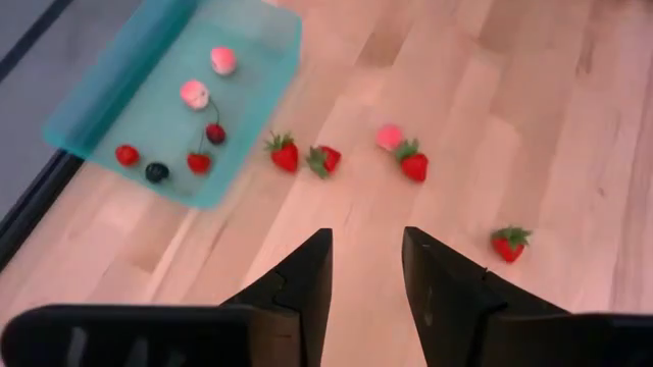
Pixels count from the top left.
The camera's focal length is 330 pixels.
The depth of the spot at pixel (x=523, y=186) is 15.8 inches.
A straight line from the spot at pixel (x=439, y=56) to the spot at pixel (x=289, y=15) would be 8.4 inches long.
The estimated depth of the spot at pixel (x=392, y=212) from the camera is 15.2 inches.
